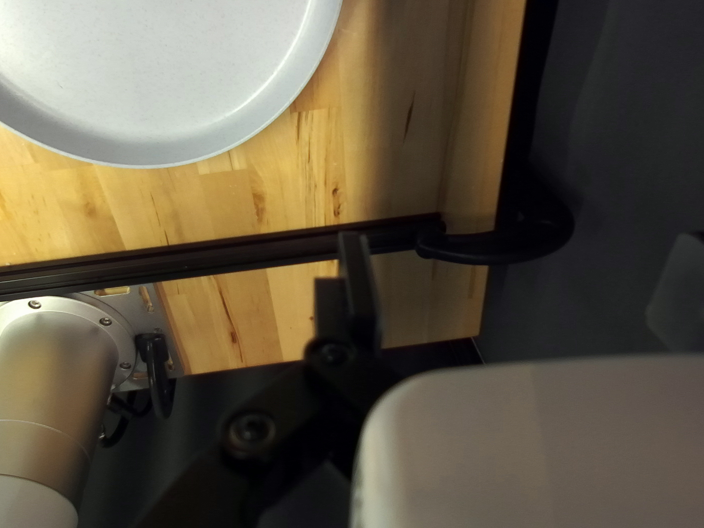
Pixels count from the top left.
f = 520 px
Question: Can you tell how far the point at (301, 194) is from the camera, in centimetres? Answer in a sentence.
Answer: The point at (301, 194) appears at a camera distance of 38.9 cm.

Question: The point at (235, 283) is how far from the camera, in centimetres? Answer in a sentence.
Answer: The depth of the point at (235, 283) is 43.0 cm.

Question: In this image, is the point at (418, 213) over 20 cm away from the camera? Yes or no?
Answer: Yes.

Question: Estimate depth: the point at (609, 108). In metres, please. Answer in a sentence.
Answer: Along the camera's viewing axis, the point at (609, 108) is 0.383 m out.

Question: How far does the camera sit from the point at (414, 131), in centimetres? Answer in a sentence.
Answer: The distance between the lens and the point at (414, 131) is 37.3 cm.

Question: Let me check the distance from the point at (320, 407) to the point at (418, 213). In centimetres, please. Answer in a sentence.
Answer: Going straight from the point at (320, 407) to the point at (418, 213) covers 33.1 cm.

